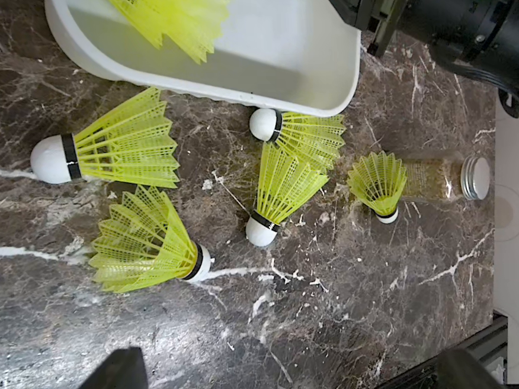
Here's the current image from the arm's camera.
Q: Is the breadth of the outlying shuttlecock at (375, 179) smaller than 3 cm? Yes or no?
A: no
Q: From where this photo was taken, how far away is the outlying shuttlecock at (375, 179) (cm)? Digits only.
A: 43.6
